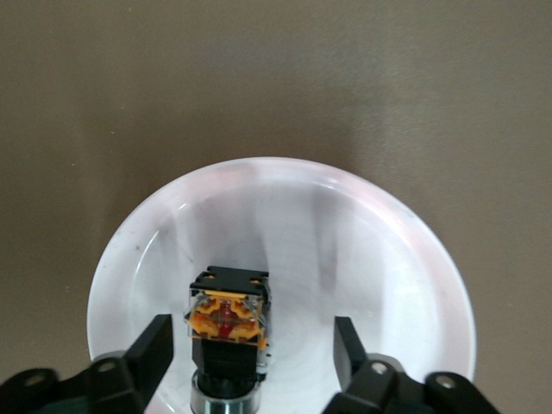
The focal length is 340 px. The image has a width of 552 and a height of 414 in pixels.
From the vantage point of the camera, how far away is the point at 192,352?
15.6 centimetres

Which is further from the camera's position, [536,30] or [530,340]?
[530,340]

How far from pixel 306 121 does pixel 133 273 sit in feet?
0.384

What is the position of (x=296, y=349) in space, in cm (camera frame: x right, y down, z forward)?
(1.0, 7.5, 17.6)

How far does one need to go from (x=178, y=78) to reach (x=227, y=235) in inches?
3.12

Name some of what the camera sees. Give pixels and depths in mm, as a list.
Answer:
- orange switch (229, 323): 148 mm
- pink plate (345, 233): 159 mm

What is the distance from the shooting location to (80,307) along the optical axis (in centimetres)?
18.8

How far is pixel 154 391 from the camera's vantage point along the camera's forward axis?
0.438 ft

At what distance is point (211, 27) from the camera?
0.496 ft

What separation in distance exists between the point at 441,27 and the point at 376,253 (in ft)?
0.340

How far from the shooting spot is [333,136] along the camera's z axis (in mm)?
156

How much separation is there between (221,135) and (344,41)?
7.0cm

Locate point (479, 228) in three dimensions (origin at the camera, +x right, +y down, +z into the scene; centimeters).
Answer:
(9.6, 1.0, 15.8)

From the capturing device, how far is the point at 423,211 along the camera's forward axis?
15.9 centimetres

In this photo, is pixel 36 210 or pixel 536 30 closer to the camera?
pixel 536 30

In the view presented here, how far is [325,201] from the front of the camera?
0.155 meters

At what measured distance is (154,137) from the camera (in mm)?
164
